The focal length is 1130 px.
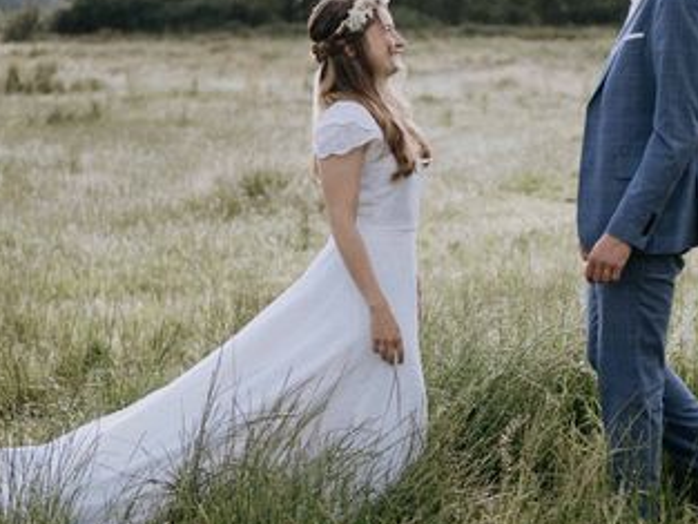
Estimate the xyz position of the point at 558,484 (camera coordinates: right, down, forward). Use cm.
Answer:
(74, 79, 396)

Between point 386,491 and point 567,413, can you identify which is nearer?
point 386,491

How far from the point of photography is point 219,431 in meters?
4.12

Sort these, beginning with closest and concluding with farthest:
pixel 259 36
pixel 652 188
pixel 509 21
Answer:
pixel 652 188 → pixel 259 36 → pixel 509 21

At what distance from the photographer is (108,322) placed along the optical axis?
635 cm

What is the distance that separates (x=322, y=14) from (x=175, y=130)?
13215mm

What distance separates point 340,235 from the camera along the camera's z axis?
3989mm

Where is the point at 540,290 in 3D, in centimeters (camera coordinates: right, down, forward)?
(108, 17, 632)

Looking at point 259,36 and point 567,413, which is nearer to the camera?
point 567,413

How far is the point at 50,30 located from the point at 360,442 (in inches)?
2139

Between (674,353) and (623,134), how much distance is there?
1.47m

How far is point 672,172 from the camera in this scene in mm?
3516

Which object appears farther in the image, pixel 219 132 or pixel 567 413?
pixel 219 132

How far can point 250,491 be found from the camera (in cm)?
354

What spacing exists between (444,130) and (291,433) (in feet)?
46.3

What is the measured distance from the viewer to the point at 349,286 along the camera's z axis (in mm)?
4143

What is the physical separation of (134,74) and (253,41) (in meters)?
17.5

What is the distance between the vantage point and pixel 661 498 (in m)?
3.56

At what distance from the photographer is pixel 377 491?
384 cm

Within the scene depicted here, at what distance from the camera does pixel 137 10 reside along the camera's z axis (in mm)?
56660

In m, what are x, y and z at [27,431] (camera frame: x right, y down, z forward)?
(-1.29, 0.69, 4.80)

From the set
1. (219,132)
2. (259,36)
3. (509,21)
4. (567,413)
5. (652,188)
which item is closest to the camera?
(652,188)

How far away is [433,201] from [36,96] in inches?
476
